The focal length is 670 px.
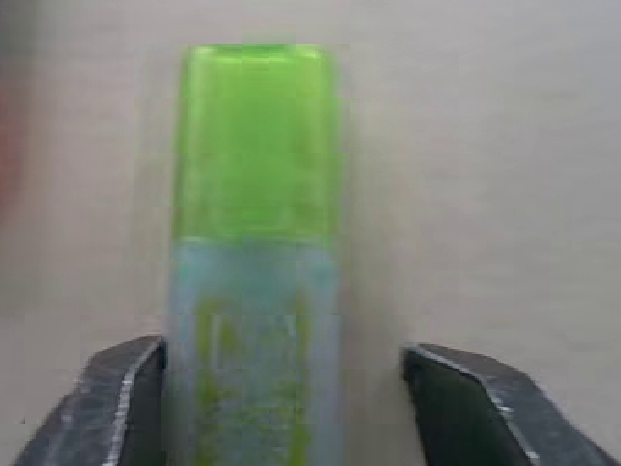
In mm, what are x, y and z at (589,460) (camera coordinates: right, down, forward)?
(28, 23, 69)

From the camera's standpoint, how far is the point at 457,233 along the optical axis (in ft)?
0.38

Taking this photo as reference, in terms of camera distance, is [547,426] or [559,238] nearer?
[547,426]

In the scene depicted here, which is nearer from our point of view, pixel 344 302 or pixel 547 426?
pixel 547 426

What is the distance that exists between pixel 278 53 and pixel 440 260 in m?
0.04

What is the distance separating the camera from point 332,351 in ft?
0.30

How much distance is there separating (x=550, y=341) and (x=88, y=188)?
80mm

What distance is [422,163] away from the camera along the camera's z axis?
11.7cm

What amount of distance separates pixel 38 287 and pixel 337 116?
0.06 metres

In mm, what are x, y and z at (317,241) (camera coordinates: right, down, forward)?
(1, 1, 100)

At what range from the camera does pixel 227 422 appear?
86mm

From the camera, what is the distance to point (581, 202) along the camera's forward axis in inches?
4.65

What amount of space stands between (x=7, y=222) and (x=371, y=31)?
7.2 centimetres

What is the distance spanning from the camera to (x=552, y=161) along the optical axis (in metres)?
0.12

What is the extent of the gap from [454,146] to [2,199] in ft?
0.26

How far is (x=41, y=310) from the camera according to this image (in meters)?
0.11

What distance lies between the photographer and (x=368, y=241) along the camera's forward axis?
0.11 meters

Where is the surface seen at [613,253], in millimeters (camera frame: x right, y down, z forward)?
(50, 4, 116)

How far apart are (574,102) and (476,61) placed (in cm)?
1.8

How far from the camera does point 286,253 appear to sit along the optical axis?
9.7 cm

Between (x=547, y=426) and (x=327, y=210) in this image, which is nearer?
(x=547, y=426)
